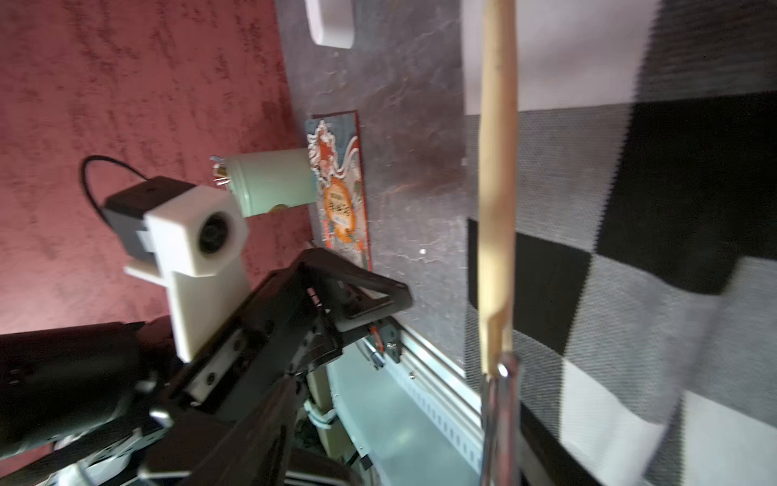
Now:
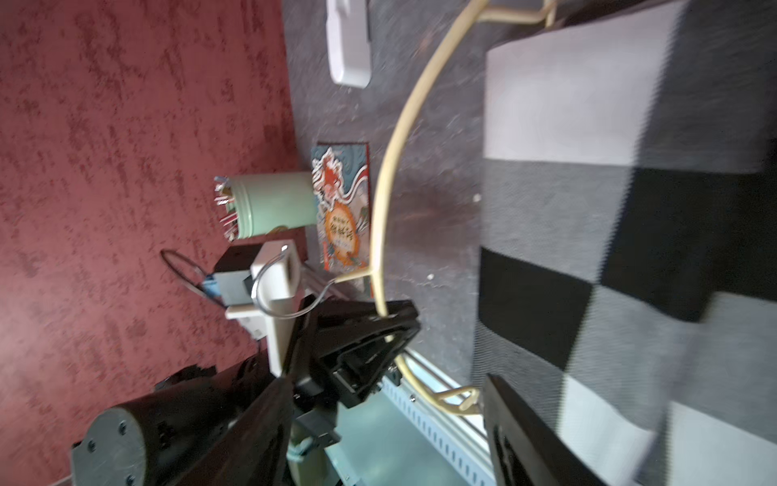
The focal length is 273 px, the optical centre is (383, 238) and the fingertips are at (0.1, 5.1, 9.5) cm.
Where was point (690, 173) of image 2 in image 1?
[704, 101]
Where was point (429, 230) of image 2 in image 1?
[419, 201]
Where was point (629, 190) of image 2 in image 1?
[627, 135]
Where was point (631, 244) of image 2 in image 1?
[634, 202]
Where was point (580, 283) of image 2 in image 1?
[575, 253]
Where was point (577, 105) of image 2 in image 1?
[566, 37]
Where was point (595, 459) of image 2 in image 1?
[598, 455]
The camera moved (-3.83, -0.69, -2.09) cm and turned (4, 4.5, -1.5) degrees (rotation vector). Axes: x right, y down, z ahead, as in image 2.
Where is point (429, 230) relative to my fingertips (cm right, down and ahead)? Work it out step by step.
In image 1: (419, 201)
Lens distortion: small
Corrected for the turn = (419, 201) rotated by (-4, -4.5, 1.5) degrees = (398, 221)
Parallax in x = 398 - 429 = -31 px
Pixels from centre = 398 - 383 = 15 px
Depth = (focal length * move right - pixels from centre * move ahead) / parallax = (273 * (-3.83) - 15 * (-2.09)) / (-31) = (-1045.59 - (-31.35)) / (-31) = -1014.24 / (-31) = 32.7 cm
Right of the camera = (x - centre x) * depth / focal length = (429 - 383) * 32.7 / 273 = 5.5 cm
Down from the camera = (y - centre y) * depth / focal length = (230 - 238) * 32.7 / 273 = -1.0 cm
From the fingertips = (right, down, depth) - fingertips = (5.5, -1.0, 32.7) - (0.1, 5.1, 9.5) = (5.4, -6.1, 23.2) cm
Would closing now pinch that exact spot? no
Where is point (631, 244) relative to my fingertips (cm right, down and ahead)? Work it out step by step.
In image 1: (634, 202)
Lens distortion: small
Corrected for the turn = (634, 202) rotated by (-4, -4.5, 1.5) degrees = (596, 229)
Parallax in x = 596 - 631 = -35 px
Pixels from centre = 596 - 383 = 213 px
Depth = (focal length * move right - pixels from centre * move ahead) / parallax = (273 * (-3.83) - 213 * (-2.09)) / (-35) = (-1045.59 - (-445.17)) / (-35) = -600.42 / (-35) = 17.2 cm
Right of the camera = (x - centre x) * depth / focal length = (631 - 383) * 17.2 / 273 = 15.6 cm
Down from the camera = (y - centre y) * depth / focal length = (244 - 238) * 17.2 / 273 = 0.4 cm
From the fingertips = (right, down, depth) - fingertips = (15.6, 0.4, 17.2) - (0.1, 5.1, 9.5) = (15.5, -4.7, 7.7) cm
Would closing now pinch that exact spot? no
